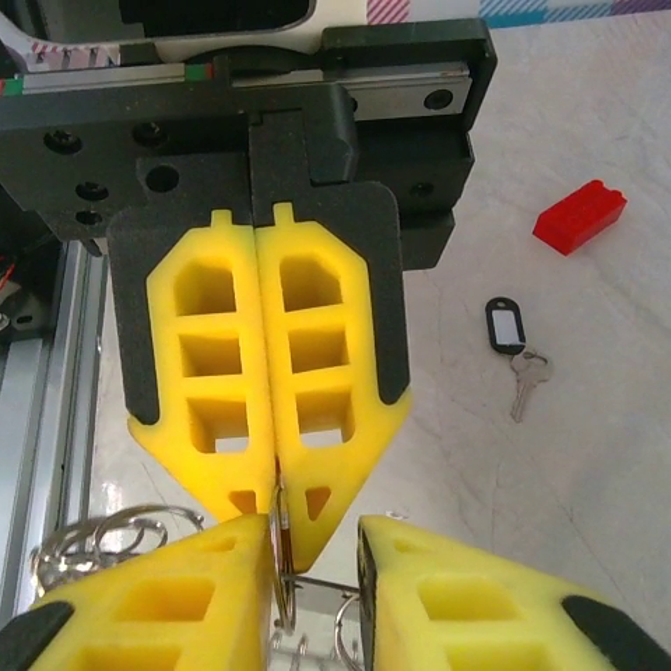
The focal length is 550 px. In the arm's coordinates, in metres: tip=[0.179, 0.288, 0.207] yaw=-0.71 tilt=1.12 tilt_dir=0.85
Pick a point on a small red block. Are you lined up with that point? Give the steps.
Small red block: at (579, 221)
Going straight down, the gripper lands at: (315, 548)
Gap right in the image ≈ 0.194 m
Gap up in the image ≈ 0.278 m
Image right, in the arm's axes = (cos(yaw), sin(yaw)) = (cos(-0.71), sin(-0.71)) = (0.758, -0.652)
Image up, in the arm's axes = (-sin(yaw), cos(yaw)) = (0.652, 0.758)
Move = gap right × image right + gap up × image up = 0.194 × (0.758, -0.652) + 0.278 × (0.652, 0.758) = (0.328, 0.084) m
Target = tip + move = (0.179, 0.288) + (0.328, 0.084) = (0.507, 0.372) m
Length of the move = √(0.328² + 0.084²) = 0.339 m
Lined up (within 0.02 m)? 0.339 ≥ 0.02, so no
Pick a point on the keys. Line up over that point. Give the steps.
Keys: at (523, 382)
Going straight down, the gripper lands at: (315, 548)
Gap right in the image ≈ 0.131 m
Gap up in the image ≈ 0.156 m
Image right, in the arm's axes = (cos(yaw), sin(yaw)) = (cos(-0.71), sin(-0.71)) = (0.758, -0.652)
Image up, in the arm's axes = (-sin(yaw), cos(yaw)) = (0.652, 0.758)
Move = gap right × image right + gap up × image up = 0.131 × (0.758, -0.652) + 0.156 × (0.652, 0.758) = (0.201, 0.033) m
Target = tip + move = (0.179, 0.288) + (0.201, 0.033) = (0.380, 0.321) m
Length of the move = √(0.201² + 0.033²) = 0.204 m
Lined up to begin with (within 0.02 m)? 0.204 ≥ 0.02, so no
